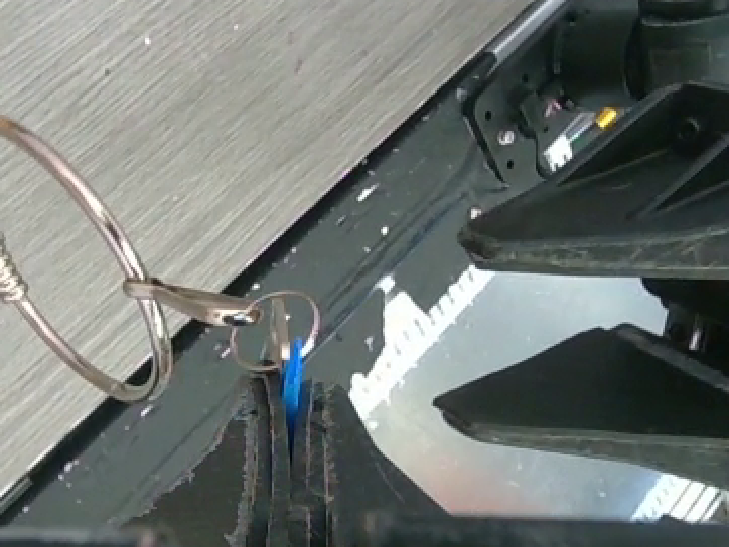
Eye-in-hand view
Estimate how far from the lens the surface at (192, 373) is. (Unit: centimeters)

42.7 centimeters

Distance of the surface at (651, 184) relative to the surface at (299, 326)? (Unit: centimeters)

30.4 centimeters

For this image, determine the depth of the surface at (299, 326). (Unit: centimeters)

46.5 centimeters

